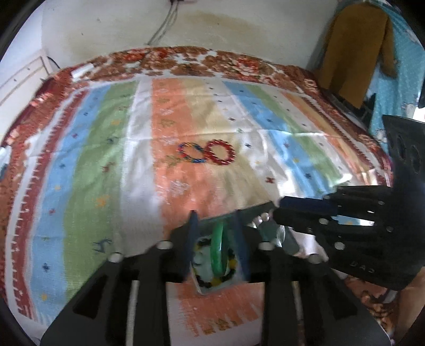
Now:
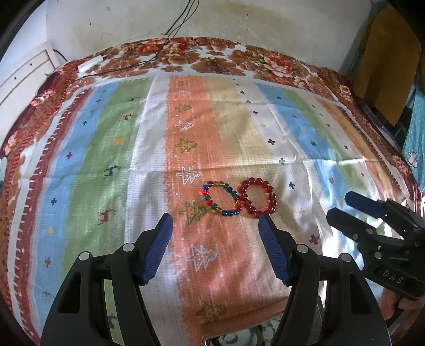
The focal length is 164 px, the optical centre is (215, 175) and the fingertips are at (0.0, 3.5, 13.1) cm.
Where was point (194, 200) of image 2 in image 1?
[172, 154]
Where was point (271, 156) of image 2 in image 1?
[230, 128]
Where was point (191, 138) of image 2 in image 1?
[170, 119]
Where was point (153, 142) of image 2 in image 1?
[142, 122]
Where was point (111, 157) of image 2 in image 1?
[110, 132]
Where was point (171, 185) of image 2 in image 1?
[156, 146]
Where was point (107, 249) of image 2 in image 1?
[107, 187]
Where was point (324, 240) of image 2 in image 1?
[280, 182]
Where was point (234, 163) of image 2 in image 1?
[201, 132]
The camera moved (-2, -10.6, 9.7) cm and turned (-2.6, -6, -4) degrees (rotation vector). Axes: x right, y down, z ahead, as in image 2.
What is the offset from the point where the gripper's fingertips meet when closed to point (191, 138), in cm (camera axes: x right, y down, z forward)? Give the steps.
Match in image 1: (170, 119)
Lens distortion: too large to triangulate
Depth by eye ≈ 32.6 cm
Right of the camera ≈ -4.8 cm
Down from the camera ≈ -7.6 cm
From the fingertips = (right, down, depth) - fingertips = (-4.8, -7.6, 32.6) - (0.0, 3.5, 13.1) = (-4.8, -11.1, 19.5) cm
Would closing now pinch that exact spot? no
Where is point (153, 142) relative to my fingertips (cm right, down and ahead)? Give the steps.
Match in image 1: (142, 122)
Lens distortion: too large to triangulate
Depth by eye ≈ 30.6 cm
Right of the camera ≈ -12.3 cm
Down from the camera ≈ -6.7 cm
From the fingertips = (right, down, depth) - fingertips = (-12.3, -6.7, 30.6) - (0.0, 3.5, 13.1) = (-12.3, -10.2, 17.5) cm
Would closing now pinch that exact spot? no
